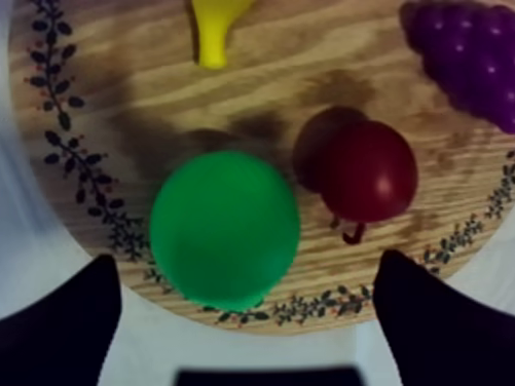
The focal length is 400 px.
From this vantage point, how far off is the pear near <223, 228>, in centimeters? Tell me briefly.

The pear near <223, 228> has a depth from the camera of 15.7 centimeters.

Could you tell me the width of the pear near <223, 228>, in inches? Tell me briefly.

The estimated width of the pear near <223, 228> is 2.6 inches.

